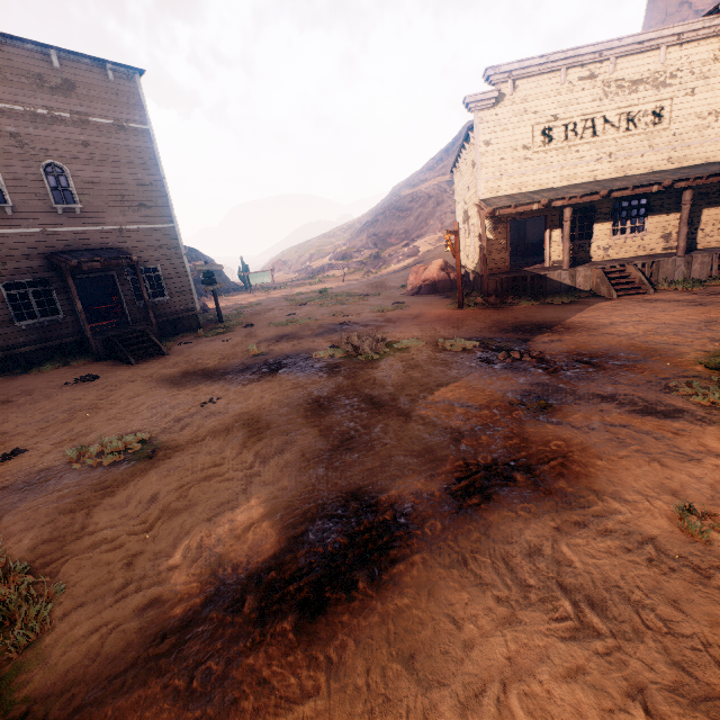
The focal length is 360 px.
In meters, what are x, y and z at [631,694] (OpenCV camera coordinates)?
(1.64, 2.03, 2.18)

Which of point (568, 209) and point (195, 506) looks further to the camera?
point (568, 209)

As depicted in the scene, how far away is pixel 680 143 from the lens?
1405 cm

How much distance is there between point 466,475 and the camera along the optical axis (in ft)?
14.5

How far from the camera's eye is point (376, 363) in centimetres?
898

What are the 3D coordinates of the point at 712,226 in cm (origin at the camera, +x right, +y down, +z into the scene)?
(1440, -544, 1470)

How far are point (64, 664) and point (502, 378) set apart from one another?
703cm

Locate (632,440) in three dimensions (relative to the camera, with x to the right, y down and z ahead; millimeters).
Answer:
(3505, 1033, 4625)

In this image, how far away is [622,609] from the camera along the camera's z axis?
2.65 metres

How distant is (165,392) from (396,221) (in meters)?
49.8

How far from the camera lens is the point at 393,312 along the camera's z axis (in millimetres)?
16188

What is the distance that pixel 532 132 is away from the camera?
48.2 ft

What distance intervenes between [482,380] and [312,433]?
3.55 m

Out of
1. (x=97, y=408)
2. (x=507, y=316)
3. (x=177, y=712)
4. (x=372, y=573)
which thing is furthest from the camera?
(x=507, y=316)

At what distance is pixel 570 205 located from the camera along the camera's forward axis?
45.1 feet

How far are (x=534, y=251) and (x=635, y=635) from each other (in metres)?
24.4

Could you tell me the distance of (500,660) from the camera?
244 cm

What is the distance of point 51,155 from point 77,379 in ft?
28.5

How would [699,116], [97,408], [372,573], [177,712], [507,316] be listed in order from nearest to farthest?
[177,712], [372,573], [97,408], [507,316], [699,116]

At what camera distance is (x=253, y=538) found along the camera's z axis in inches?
152

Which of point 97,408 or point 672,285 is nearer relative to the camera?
point 97,408

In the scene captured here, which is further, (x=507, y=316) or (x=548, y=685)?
(x=507, y=316)

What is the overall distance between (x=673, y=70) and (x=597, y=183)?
15.3 ft
